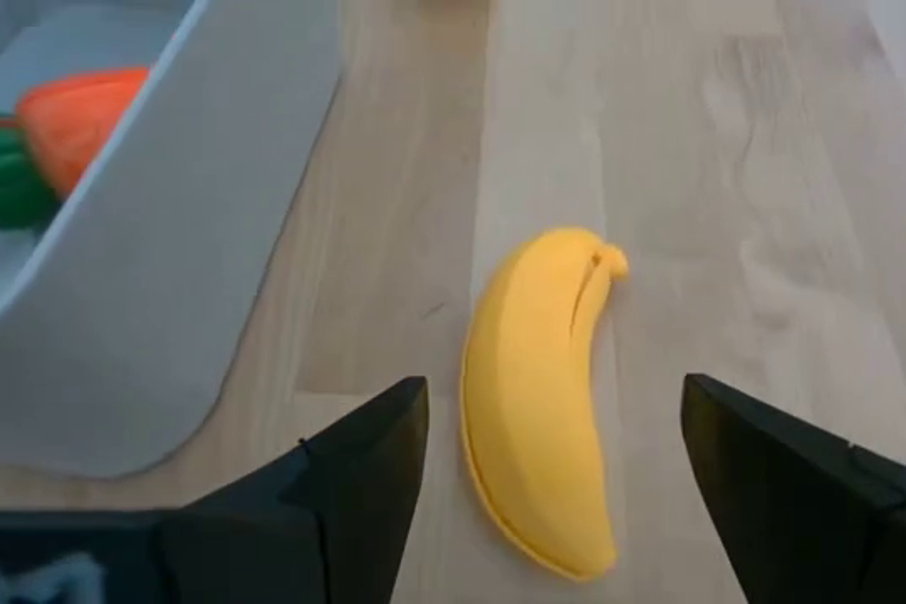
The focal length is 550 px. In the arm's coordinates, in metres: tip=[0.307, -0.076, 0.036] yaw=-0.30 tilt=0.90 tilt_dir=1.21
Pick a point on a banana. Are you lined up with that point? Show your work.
Banana: pixel (539, 403)
Where the gripper would land, going straight down: (541, 425)
Gap right in the picture ≈ -0.001 m
Gap up in the picture ≈ 0.005 m
Picture right, in the arm's axes = (cos(yaw), sin(yaw)) = (cos(-0.30), sin(-0.30)) = (0.955, -0.296)
Picture up, in the arm's axes = (-sin(yaw), cos(yaw)) = (0.296, 0.955)
Move = gap right * picture right + gap up * picture up = -0.001 * (0.955, -0.296) + 0.005 * (0.296, 0.955) = (0.001, 0.005) m
New position = tip + move = (0.307, -0.076) + (0.001, 0.005) = (0.308, -0.071) m
Distance to move = sqrt(0.001^2 + 0.005^2) = 0.005 m
Lined up (within 0.02 m)? 0.005 < 0.02, so yes
